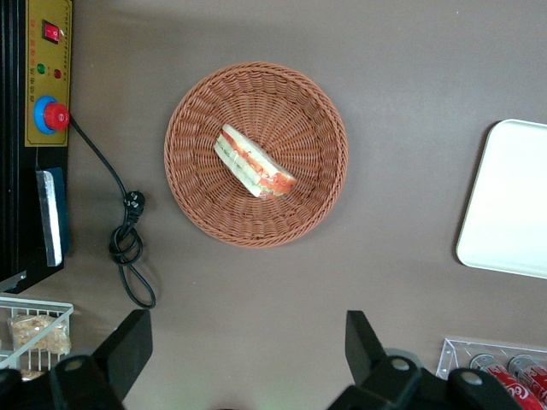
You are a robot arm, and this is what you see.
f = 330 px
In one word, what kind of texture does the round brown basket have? Woven
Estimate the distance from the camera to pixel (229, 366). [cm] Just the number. 66.3
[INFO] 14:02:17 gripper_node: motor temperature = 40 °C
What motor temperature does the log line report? The log line reports a motor temperature of 40 °C.
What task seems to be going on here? Sorting or moving food items
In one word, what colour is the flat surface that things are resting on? Grey
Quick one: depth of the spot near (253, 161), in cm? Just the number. 48.0
